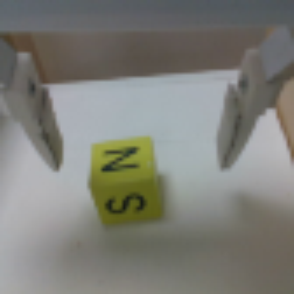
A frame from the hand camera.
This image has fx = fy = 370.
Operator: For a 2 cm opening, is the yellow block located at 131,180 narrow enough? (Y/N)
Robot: N
